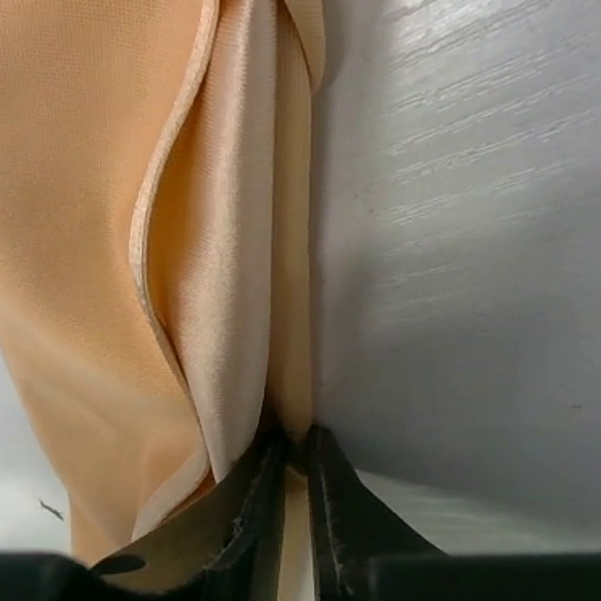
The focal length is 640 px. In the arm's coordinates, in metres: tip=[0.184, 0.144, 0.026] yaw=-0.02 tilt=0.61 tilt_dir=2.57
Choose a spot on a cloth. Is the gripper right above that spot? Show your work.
Cloth: pixel (107, 123)
Where the gripper would land: (296, 444)
Error right in the picture: about -0.031 m
Error up in the picture: about 0.071 m
Picture right, in the arm's axes = (cos(yaw), sin(yaw)) = (cos(-0.02), sin(-0.02)) = (1.000, -0.020)
Picture up, in the arm's axes = (-sin(yaw), cos(yaw)) = (0.020, 1.000)
Move = error right * picture right + error up * picture up = -0.031 * (1.000, -0.020) + 0.071 * (0.020, 1.000) = (-0.030, 0.072) m
Goal = tip + move = (0.184, 0.144) + (-0.030, 0.072) = (0.154, 0.216) m
Length of the move = sqrt((-0.030)^2 + 0.072^2) = 0.078 m
Lined up (within 0.02 m)? 0.078 >= 0.02, so no
